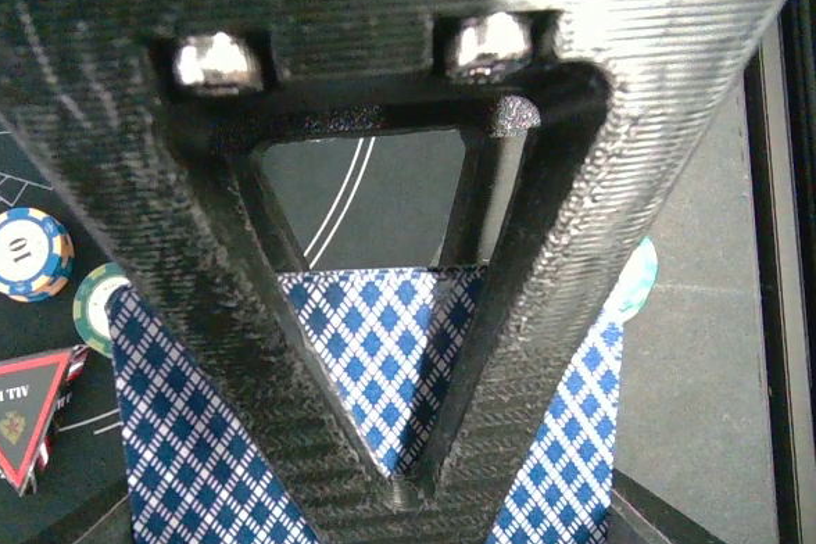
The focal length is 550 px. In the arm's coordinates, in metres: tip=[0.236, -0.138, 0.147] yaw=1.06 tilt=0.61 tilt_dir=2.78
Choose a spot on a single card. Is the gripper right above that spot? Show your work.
Single card: at (206, 514)
Going straight down, the gripper lands at: (376, 483)
Error right in the image: about -0.020 m
Error up in the image: about 0.000 m
Image right, in the arm's axes = (cos(yaw), sin(yaw)) = (cos(1.06), sin(1.06)) = (0.489, 0.872)
Image up, in the arm's axes = (-sin(yaw), cos(yaw)) = (-0.872, 0.489)
Move = error right * image right + error up * image up = -0.020 * (0.489, 0.872) + 0.000 * (-0.872, 0.489) = (-0.010, -0.017) m
New position = tip + move = (0.236, -0.138) + (-0.010, -0.017) = (0.226, -0.155) m
Length of the move = sqrt((-0.010)^2 + (-0.017)^2) = 0.01972 m
Lined up (within 0.02 m)? 0.01972 < 0.02, so yes
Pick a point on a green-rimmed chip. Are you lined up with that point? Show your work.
Green-rimmed chip: at (97, 330)
Going straight down, the gripper lands at: (376, 483)
Error right in the image: about -0.133 m
Error up in the image: about 0.038 m
Image right, in the arm's axes = (cos(yaw), sin(yaw)) = (cos(1.06), sin(1.06)) = (0.489, 0.872)
Image up, in the arm's axes = (-sin(yaw), cos(yaw)) = (-0.872, 0.489)
Move = error right * image right + error up * image up = -0.133 * (0.489, 0.872) + 0.038 * (-0.872, 0.489) = (-0.098, -0.097) m
New position = tip + move = (0.236, -0.138) + (-0.098, -0.097) = (0.138, -0.235) m
Length of the move = sqrt((-0.098)^2 + (-0.097)^2) = 0.138 m
Lined up (within 0.02 m)? 0.138 >= 0.02, so no
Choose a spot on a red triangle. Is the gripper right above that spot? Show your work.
Red triangle: at (14, 410)
Going straight down, the gripper lands at: (376, 483)
Error right in the image: about -0.173 m
Error up in the image: about 0.004 m
Image right, in the arm's axes = (cos(yaw), sin(yaw)) = (cos(1.06), sin(1.06)) = (0.489, 0.872)
Image up, in the arm's axes = (-sin(yaw), cos(yaw)) = (-0.872, 0.489)
Move = error right * image right + error up * image up = -0.173 * (0.489, 0.872) + 0.004 * (-0.872, 0.489) = (-0.088, -0.149) m
New position = tip + move = (0.236, -0.138) + (-0.088, -0.149) = (0.148, -0.287) m
Length of the move = sqrt((-0.088)^2 + (-0.149)^2) = 0.173 m
Lined up (within 0.02 m)? 0.173 >= 0.02, so no
